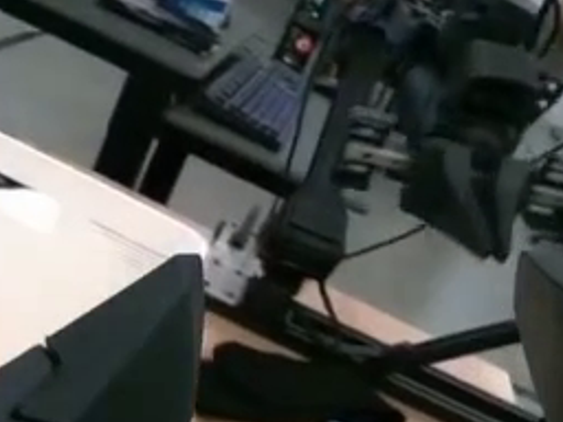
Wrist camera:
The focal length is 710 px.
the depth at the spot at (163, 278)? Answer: Estimated at 3.8 inches.
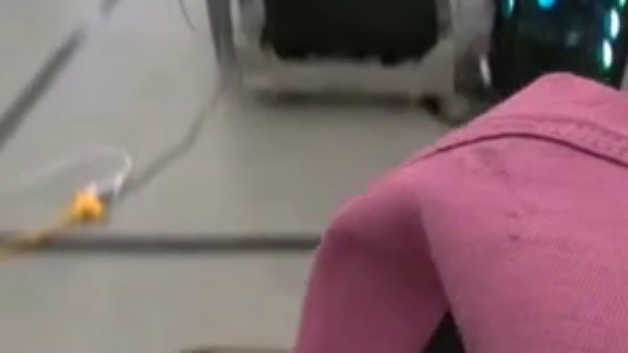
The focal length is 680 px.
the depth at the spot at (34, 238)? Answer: Estimated at 73.4 inches.
